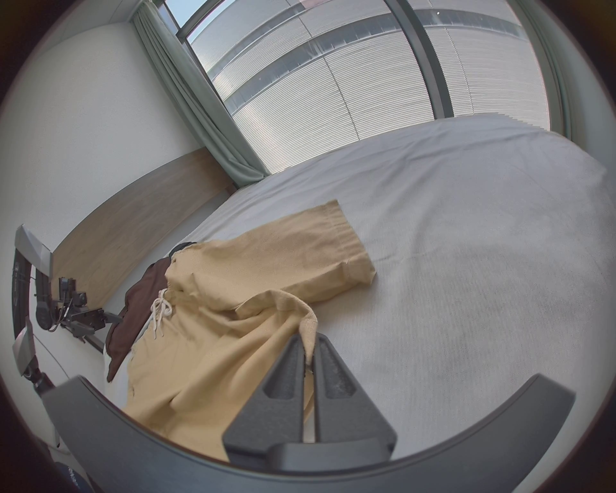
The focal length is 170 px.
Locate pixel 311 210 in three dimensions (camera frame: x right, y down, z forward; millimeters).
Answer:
(10, -72, 321)

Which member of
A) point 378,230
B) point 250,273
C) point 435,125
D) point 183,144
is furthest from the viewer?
point 183,144

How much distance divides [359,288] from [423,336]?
0.070m

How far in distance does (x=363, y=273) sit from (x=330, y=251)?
0.227 feet

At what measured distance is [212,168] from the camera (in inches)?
45.29

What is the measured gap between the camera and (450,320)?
8.9cm

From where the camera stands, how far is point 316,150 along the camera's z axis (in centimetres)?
107.1

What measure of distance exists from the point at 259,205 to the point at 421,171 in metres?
0.489

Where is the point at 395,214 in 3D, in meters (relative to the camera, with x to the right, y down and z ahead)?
(0.120, -0.044, 0.207)

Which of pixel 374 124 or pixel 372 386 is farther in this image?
pixel 374 124

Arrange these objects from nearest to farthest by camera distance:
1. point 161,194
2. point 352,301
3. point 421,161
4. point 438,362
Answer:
point 438,362
point 352,301
point 421,161
point 161,194

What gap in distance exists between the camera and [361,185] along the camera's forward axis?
1.078 feet

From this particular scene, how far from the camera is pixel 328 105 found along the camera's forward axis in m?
0.857

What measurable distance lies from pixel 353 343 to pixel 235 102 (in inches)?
59.55

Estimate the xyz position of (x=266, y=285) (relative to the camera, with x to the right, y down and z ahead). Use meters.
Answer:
(-0.051, 0.048, 0.204)

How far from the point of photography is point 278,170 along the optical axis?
1.231m

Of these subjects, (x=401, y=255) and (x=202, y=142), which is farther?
(x=202, y=142)

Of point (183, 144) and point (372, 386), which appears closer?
point (372, 386)

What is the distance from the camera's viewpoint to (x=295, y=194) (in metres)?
0.472

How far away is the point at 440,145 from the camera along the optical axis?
325 mm

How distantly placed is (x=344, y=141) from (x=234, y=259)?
1080 millimetres

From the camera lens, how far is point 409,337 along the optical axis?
0.098 m
